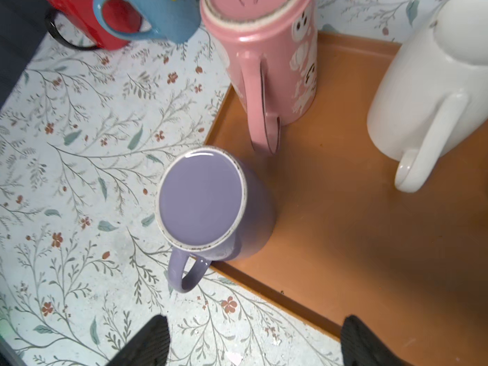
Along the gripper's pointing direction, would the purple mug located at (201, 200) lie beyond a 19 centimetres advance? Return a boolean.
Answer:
False
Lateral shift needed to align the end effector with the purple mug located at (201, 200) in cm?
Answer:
4.1 left
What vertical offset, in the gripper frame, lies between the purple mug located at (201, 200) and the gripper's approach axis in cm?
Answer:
0.9 up
